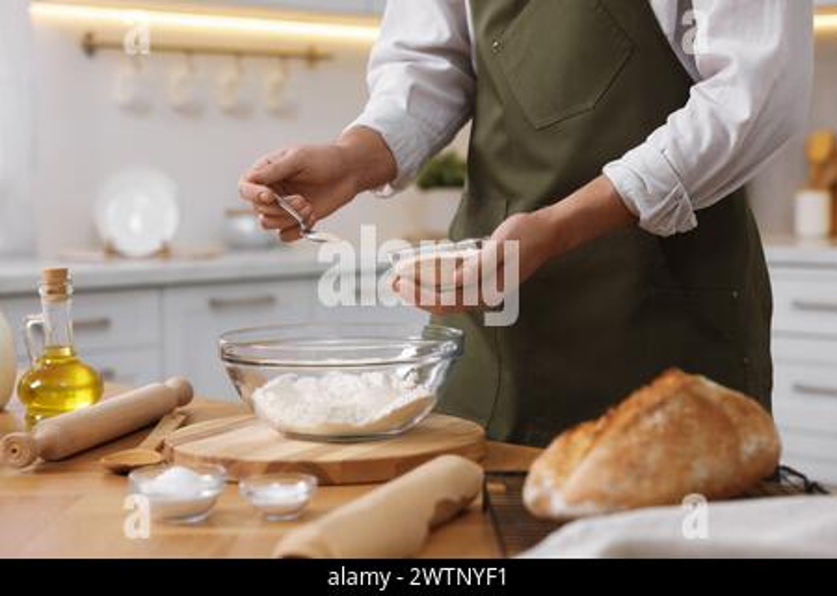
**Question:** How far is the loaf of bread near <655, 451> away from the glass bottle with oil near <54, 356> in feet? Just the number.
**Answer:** 2.7

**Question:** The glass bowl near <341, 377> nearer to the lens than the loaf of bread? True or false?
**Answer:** False

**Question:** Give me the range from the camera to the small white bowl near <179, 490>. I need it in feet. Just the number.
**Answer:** 6.5

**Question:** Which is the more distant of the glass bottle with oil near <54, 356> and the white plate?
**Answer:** white plate

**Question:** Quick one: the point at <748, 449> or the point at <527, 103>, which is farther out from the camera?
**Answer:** point at <527, 103>

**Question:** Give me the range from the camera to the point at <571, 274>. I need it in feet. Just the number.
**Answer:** 8.9

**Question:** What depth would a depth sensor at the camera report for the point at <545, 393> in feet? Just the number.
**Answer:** 8.9

